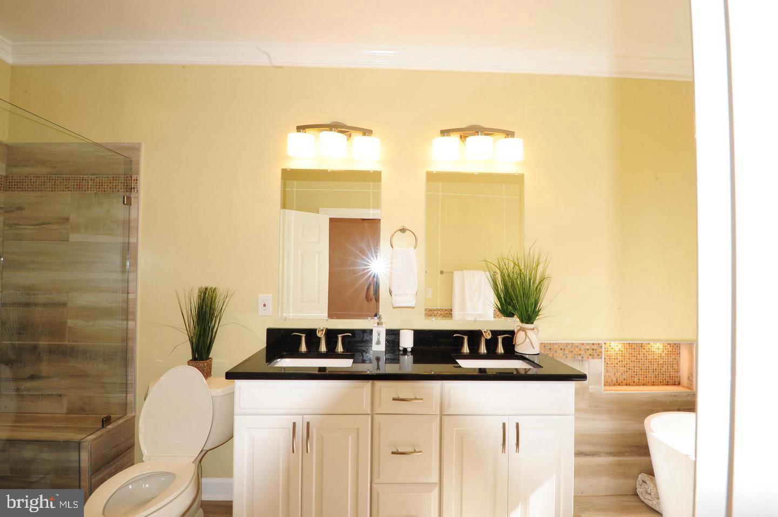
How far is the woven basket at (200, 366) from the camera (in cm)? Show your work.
Edge pixels: (187, 364), (212, 364)
True size ~ 14.2 cm
Size in pixels = 212 - 187 = 25 px
Focal length ~ 320 px
Depth = focal length * true size / size in pixels = 320 * 14.2 / 25 = 181.8 cm
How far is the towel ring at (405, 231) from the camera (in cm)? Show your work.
Edge pixels: (389, 238), (418, 238)
True size ~ 17.2 cm
Size in pixels = 418 - 389 = 29 px
Depth = focal length * true size / size in pixels = 320 * 17.2 / 29 = 189.8 cm
